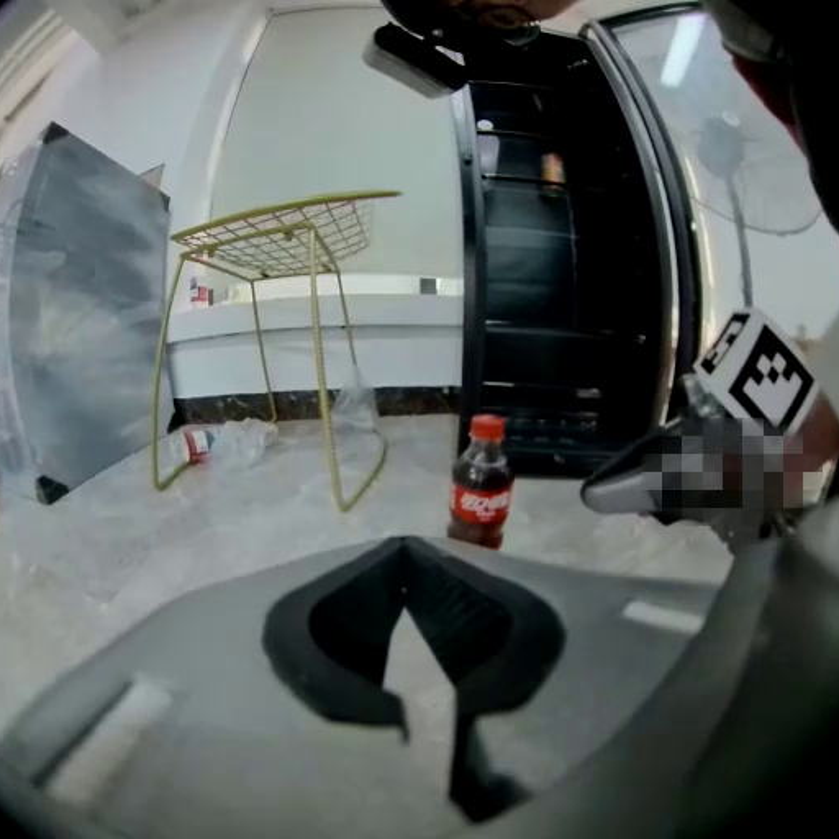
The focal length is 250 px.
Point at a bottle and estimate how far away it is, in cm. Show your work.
Location: (482, 482)
Endpoints: (453, 475), (511, 484)
Size in the image = √((511 - 453)² + (484 - 475)²) = 59 px
True size ≈ 5.2 cm
Depth = focal length × true size / size in the image = 250 × 5.2 / 59 = 22.0 cm
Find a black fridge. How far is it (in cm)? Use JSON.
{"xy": [562, 246], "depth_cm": 48.6}
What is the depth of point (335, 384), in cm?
75.7
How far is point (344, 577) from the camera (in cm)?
7.1
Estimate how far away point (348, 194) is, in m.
0.306
